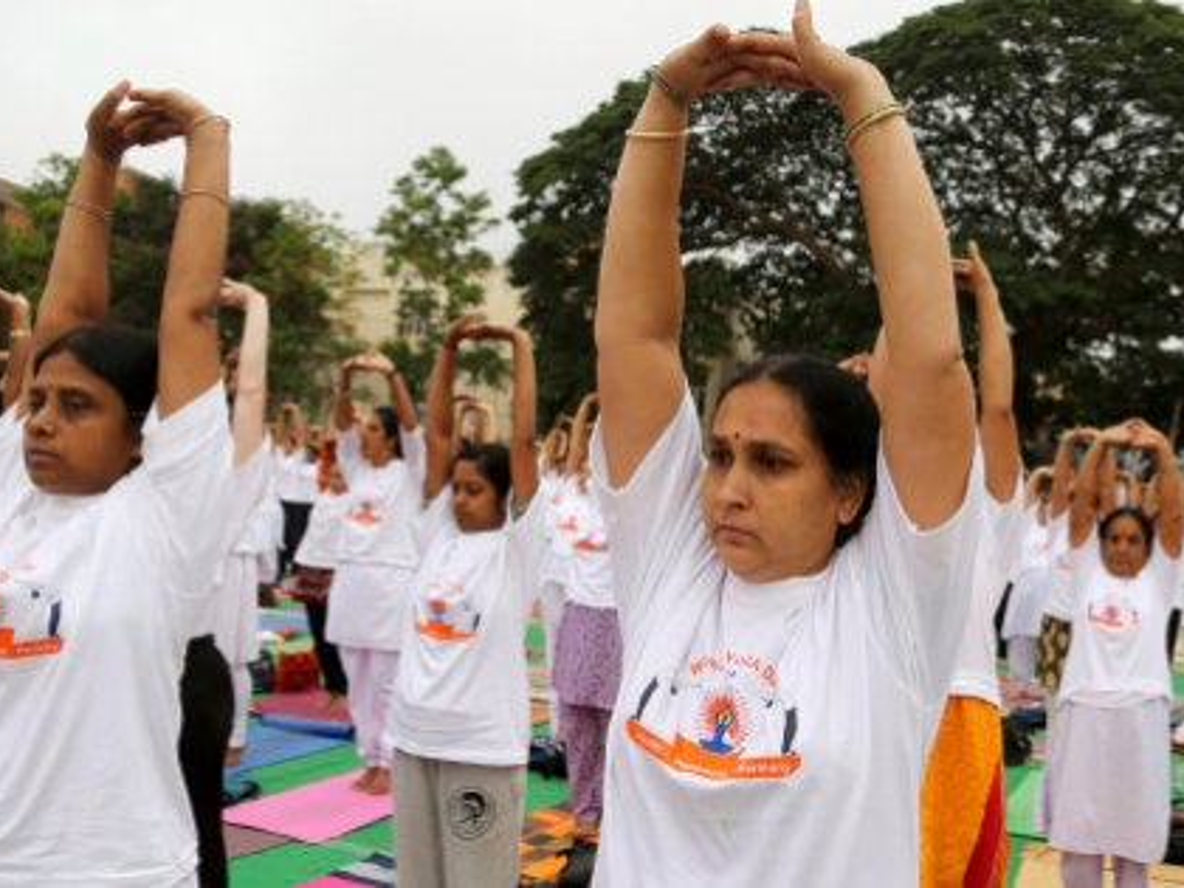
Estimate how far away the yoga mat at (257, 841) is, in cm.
584.6
